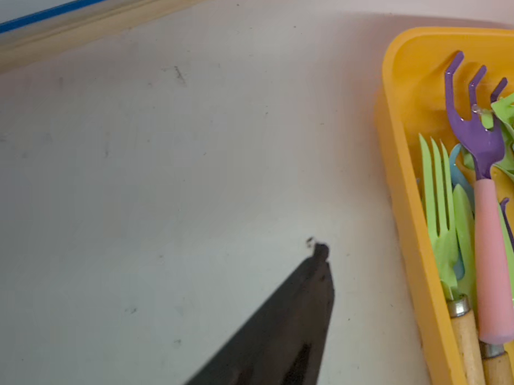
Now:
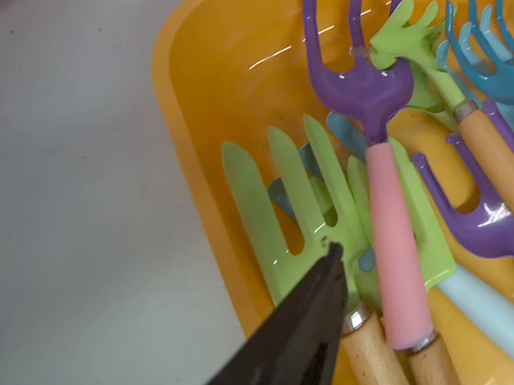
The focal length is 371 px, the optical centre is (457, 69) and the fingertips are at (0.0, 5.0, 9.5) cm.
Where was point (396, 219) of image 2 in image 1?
[498, 239]
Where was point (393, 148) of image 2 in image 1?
[494, 186]
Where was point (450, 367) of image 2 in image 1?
[512, 380]
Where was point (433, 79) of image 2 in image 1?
out of view
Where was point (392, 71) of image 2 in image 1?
[492, 132]
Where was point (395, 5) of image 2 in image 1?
[501, 86]
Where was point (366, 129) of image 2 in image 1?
[477, 167]
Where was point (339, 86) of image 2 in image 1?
[462, 128]
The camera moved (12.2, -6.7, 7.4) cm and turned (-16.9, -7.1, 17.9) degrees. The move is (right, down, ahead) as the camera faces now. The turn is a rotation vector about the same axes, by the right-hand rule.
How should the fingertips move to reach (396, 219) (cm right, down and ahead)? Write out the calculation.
Same point in image 1: (498, 239)
Lens distortion: small
Corrected for the turn = (498, 239) rotated by (16.9, 7.1, -17.9) degrees = (572, 98)
Parallax in x = 572 - 396 = 176 px
Pixels from centre = 572 - 457 = 115 px
Depth = (focal length * move right - pixels from centre * move ahead) / parallax = (371 * 12.2 - 115 * 7.4) / 176 = (4526.2 - 851) / 176 = 3675.2 / 176 = 20.9 cm
Right of the camera ≈ -3.4 cm
Down from the camera ≈ 7.9 cm
Offset = (right, down, depth) - fingertips = (-3.4, 7.9, 20.9) - (0.0, 5.0, 9.5) = (-3.4, 2.9, 11.4) cm
Would the fingertips close on that exact spot? no
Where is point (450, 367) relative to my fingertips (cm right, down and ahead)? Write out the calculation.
Same point in image 1: (512, 380)
Lens distortion: small
Corrected for the turn = (512, 380) rotated by (16.9, 7.1, -17.9) degrees = (613, 203)
Parallax in y = 203 - 367 = -164 px
Pixels from centre = 203 - 69 = 134 px
Depth = (focal length * move down - pixels from centre * move ahead) / parallax = (371 * (-6.7) - 134 * 7.4) / (-164) = (-2485.7 - 991.6) / (-164) = -3477.3 / (-164) = 21.2 cm
Right of the camera ≈ -0.4 cm
Down from the camera ≈ 16.0 cm
Offset = (right, down, depth) - fingertips = (-0.4, 16.0, 21.2) - (0.0, 5.0, 9.5) = (-0.4, 11.0, 11.7) cm
Would the fingertips close on that exact spot? no
